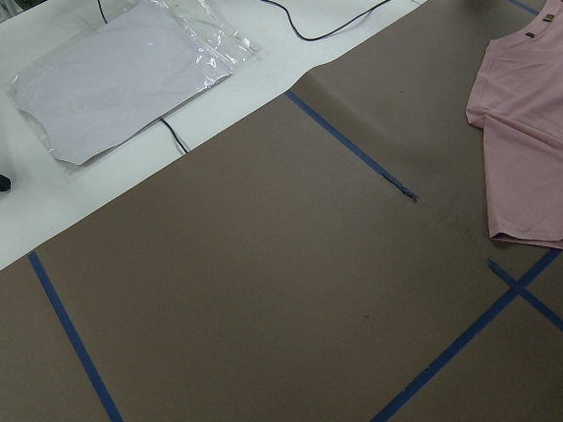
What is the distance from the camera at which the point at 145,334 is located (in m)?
0.500

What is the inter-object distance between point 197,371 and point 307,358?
4.49 inches

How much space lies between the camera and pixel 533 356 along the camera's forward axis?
1.472ft

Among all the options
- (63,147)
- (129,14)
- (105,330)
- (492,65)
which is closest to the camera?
(105,330)

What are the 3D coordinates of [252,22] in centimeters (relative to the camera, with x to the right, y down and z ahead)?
(-5.9, -38.5, 92.6)

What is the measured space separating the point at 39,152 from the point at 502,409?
0.777 meters

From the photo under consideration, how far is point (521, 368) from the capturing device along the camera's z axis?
1.459 feet

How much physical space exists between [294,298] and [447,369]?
0.170m

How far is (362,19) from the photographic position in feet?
2.955

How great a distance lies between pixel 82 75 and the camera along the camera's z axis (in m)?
0.870

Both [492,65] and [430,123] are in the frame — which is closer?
[430,123]

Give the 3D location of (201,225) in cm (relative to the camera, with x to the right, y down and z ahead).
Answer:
(-9.9, 1.8, 56.5)

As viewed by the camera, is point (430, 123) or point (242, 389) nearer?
point (242, 389)

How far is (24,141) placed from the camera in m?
0.807

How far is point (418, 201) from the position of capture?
1.814 ft

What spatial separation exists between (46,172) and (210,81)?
322 millimetres

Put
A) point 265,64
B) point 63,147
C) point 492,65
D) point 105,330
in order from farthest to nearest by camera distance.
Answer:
point 265,64 > point 63,147 > point 492,65 > point 105,330

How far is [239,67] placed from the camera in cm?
86.0

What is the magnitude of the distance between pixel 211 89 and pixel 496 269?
57.3 centimetres

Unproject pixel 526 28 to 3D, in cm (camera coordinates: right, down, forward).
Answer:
(37.7, -28.1, 69.2)

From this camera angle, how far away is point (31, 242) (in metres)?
0.695

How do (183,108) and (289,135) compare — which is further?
(183,108)

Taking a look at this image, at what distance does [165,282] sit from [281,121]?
0.272m
